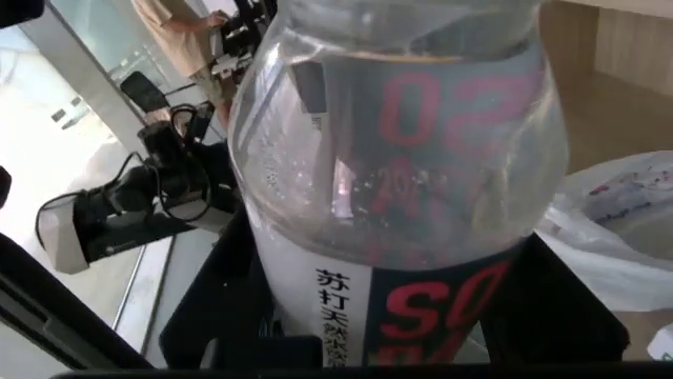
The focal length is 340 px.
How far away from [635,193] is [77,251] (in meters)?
0.85

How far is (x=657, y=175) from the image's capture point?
49.8cm

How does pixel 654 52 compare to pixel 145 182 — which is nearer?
pixel 145 182

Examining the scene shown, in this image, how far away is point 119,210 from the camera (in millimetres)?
528

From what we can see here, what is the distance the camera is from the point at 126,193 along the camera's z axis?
51.0cm

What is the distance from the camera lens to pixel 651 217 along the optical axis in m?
0.52

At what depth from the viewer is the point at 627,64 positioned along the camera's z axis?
75.9 centimetres

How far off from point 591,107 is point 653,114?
4.48 inches

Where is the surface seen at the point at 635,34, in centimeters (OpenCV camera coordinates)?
(62.8, -32.1, 71.6)

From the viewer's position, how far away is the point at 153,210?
1.800ft

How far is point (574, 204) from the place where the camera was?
539mm

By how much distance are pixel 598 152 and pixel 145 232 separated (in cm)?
85.9

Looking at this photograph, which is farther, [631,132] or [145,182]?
[631,132]

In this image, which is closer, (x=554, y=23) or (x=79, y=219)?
(x=79, y=219)

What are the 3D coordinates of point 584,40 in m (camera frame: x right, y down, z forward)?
(0.586, -0.347, 0.804)

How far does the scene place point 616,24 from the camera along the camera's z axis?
0.75 m

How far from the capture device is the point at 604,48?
80.5cm

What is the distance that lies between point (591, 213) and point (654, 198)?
0.08 m

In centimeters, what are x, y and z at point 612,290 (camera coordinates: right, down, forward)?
(33.8, 12.6, 41.5)

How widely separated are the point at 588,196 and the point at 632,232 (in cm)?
8.3

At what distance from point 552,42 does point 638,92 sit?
0.21 meters
